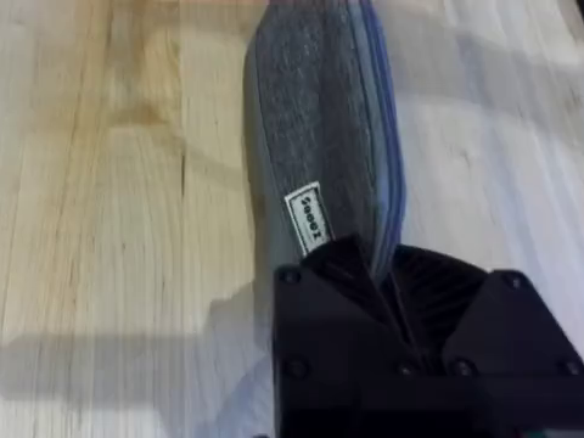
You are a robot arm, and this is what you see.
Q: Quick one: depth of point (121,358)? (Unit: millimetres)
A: 229 millimetres
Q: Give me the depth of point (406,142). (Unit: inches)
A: 13 inches
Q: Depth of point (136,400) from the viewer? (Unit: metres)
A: 0.22 metres
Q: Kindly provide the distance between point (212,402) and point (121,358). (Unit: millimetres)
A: 54 millimetres
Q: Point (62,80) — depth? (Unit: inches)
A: 11 inches
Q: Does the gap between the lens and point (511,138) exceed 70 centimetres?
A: no
